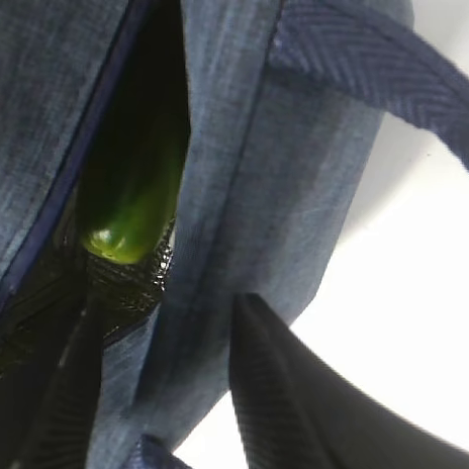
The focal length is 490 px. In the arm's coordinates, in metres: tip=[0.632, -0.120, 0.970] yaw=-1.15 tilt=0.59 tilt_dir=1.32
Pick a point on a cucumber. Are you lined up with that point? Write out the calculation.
Cucumber: pixel (131, 207)
Going straight down, the gripper lands at: (169, 325)
Offset right in the image ≈ -0.055 m
Offset up in the image ≈ 0.026 m
Image right, in the arm's axes = (cos(yaw), sin(yaw)) = (cos(-1.15), sin(-1.15)) = (0.408, -0.913)
Image up, in the arm's axes = (-sin(yaw), cos(yaw)) = (0.913, 0.408)
Move = offset right × image right + offset up × image up = -0.055 × (0.408, -0.913) + 0.026 × (0.913, 0.408) = (0.001, 0.061) m
New position = tip + move = (0.632, -0.120) + (0.001, 0.061) = (0.633, -0.059) m
Length of the move = √(0.001² + 0.061²) = 0.061 m
Lined up (within 0.02 m)? 0.061 ≥ 0.02, so no
